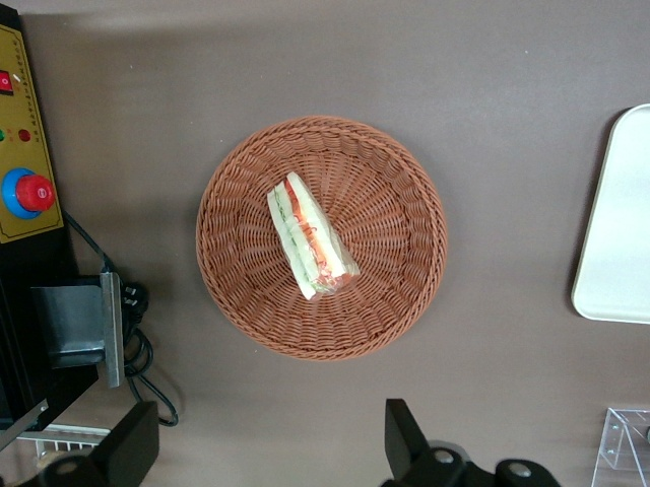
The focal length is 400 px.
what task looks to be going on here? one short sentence A robot seems to be picking or placing a wrapped sandwich.
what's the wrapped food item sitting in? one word basket
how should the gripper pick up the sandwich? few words gently, without squashing it
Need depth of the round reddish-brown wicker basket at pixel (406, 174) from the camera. 43.5 cm
